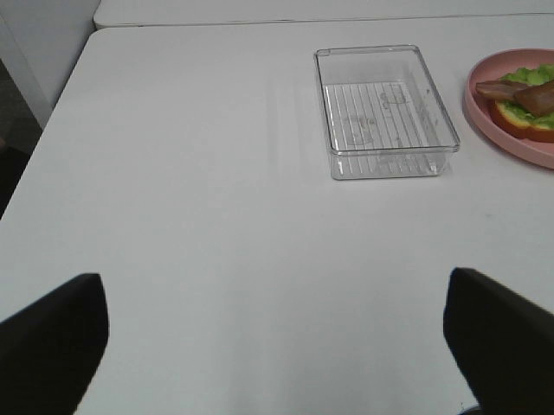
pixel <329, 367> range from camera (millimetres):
342
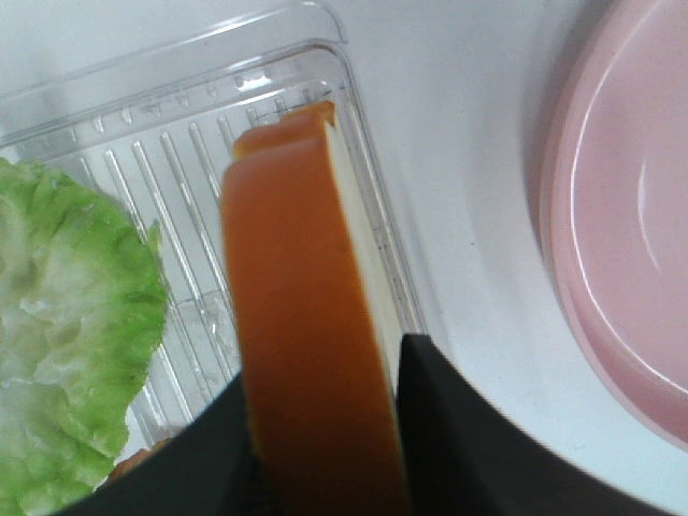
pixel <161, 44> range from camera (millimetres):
188
